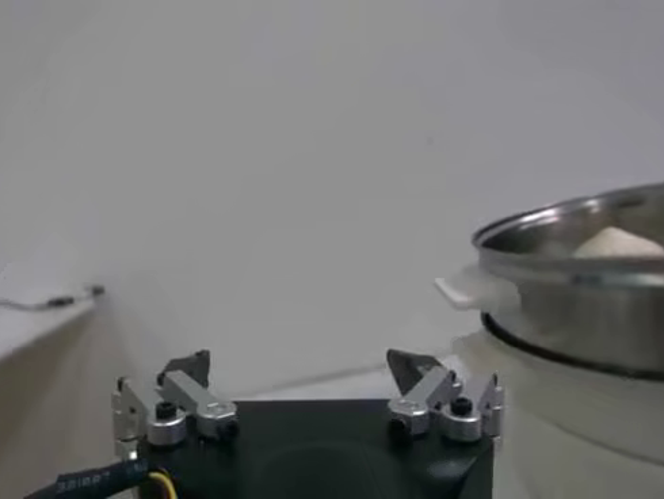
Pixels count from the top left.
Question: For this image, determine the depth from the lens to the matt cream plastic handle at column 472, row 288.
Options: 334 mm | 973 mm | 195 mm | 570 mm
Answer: 334 mm

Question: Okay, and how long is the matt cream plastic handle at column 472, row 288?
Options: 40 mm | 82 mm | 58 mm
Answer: 58 mm

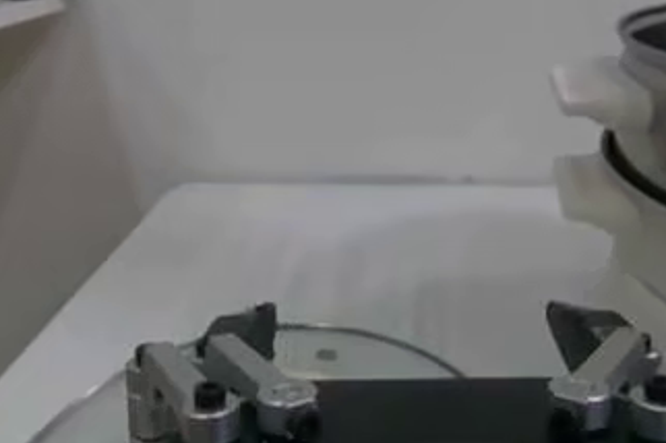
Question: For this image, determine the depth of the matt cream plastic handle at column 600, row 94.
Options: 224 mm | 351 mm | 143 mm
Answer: 351 mm

